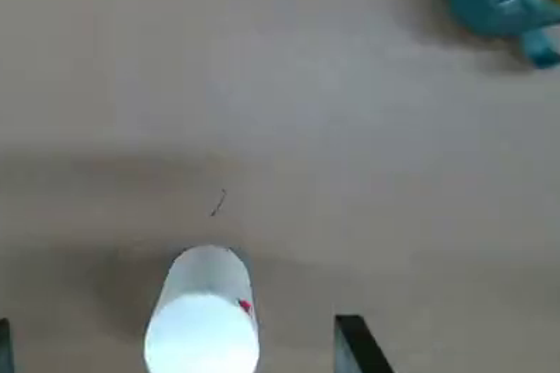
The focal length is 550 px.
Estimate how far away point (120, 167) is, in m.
0.39
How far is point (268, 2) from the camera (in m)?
0.38
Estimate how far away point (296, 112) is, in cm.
37.9
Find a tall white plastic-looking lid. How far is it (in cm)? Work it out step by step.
Location: (202, 349)
Endpoints: (147, 325), (257, 325)
Apparent size = 257 - 147 = 110 px
Physical size ≈ 5.6 cm
Distance from the camera = focal length * physical size / apparent size = 550 * 5.6 / 110 = 28.0 cm
